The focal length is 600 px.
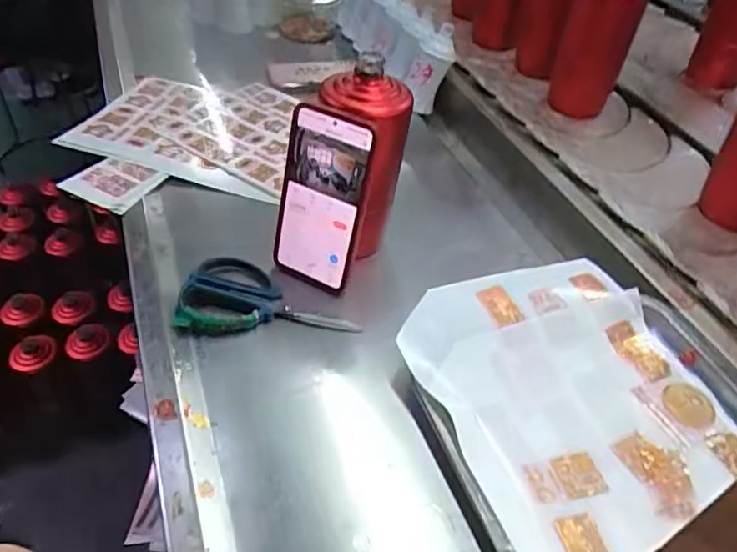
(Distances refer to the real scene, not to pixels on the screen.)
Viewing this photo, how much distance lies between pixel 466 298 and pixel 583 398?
0.420ft

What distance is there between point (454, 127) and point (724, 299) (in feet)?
1.582

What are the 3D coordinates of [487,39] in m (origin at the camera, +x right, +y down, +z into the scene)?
(0.205, -0.408, 1.043)

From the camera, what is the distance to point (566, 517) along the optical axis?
43.6 centimetres

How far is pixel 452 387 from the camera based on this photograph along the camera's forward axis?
1.605ft

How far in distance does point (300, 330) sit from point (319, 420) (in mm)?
95

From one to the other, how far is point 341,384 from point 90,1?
1.033 metres

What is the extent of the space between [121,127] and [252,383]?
1.388 feet

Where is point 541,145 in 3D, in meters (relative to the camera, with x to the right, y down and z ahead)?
(0.222, -0.169, 0.785)

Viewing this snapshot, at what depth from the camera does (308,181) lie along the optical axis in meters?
0.540

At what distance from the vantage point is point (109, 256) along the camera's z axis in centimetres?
117.3

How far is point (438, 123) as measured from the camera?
3.079 ft

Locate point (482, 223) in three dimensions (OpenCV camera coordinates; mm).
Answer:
(126, -58, 672)

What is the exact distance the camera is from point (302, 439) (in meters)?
0.459

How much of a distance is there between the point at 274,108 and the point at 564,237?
0.428 m

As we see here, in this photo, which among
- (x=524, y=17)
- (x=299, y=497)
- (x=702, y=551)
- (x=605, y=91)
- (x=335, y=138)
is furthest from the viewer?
(x=524, y=17)

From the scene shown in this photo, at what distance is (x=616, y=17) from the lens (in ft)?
2.597

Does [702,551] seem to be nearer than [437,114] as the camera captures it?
Yes

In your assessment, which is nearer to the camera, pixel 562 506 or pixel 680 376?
pixel 562 506

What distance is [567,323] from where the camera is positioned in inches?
21.52

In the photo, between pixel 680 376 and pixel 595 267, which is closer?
pixel 680 376

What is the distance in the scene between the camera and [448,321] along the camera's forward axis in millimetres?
526

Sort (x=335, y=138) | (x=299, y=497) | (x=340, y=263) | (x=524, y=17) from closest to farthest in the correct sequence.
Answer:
(x=299, y=497), (x=335, y=138), (x=340, y=263), (x=524, y=17)
